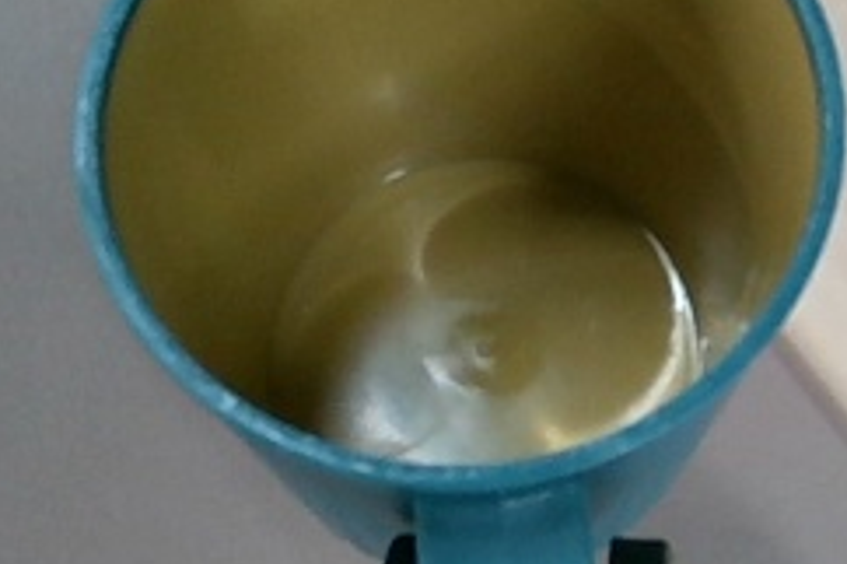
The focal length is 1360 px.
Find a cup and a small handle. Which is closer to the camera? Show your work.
Cup: pixel (456, 134), depth ≈ 22.1 cm
Small handle: pixel (505, 562), depth ≈ 13.5 cm
Compare the depths: 13.5 < 22.1
Answer: small handle
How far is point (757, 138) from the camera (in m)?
0.169
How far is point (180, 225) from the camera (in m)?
0.168
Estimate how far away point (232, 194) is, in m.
0.184
